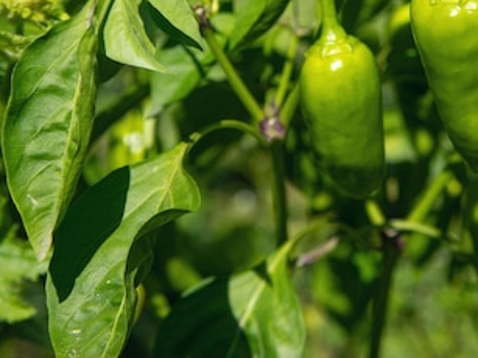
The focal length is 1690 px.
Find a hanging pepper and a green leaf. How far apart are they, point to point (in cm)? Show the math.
Hanging pepper: at (464, 47), depth ≈ 70.7 cm
Green leaf: at (49, 126), depth ≈ 67.2 cm
Gap across the image ≈ 17.0 cm
Depth gap = 70.7 − 67.2 = 3.5 cm
Distance = √(gap across the image² + depth gap²) = √(17.0² + 3.5²) = 17.4 cm
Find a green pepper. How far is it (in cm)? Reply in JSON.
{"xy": [343, 103], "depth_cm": 73.7}
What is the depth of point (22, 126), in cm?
67.5
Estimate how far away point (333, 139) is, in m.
0.74
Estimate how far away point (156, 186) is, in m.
0.74
